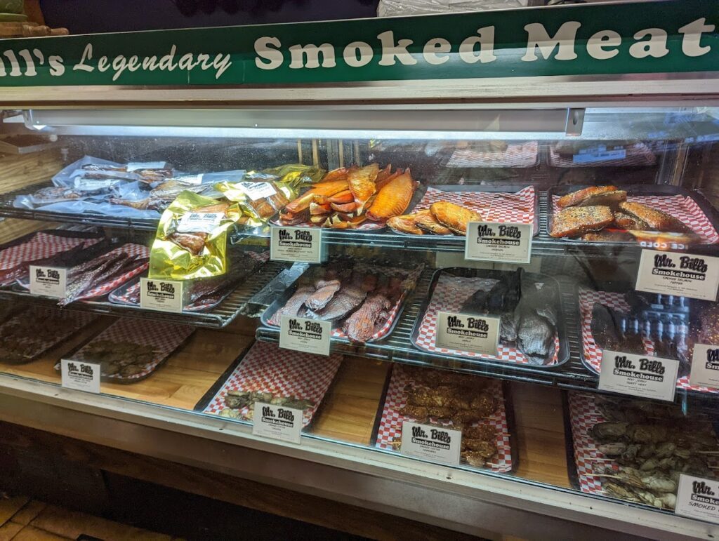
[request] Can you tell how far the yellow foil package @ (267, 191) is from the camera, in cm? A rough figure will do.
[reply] Close to 114 cm.
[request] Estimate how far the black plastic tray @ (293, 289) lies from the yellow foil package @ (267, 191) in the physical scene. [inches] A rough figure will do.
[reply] About 7 in.
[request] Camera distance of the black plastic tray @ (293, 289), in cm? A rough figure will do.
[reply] I'd estimate 119 cm.
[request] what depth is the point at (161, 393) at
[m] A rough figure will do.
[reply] Roughly 1.21 m.
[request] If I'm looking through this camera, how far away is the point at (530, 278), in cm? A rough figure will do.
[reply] The point at (530, 278) sits about 114 cm away.
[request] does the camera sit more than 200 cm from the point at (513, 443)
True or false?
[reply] False
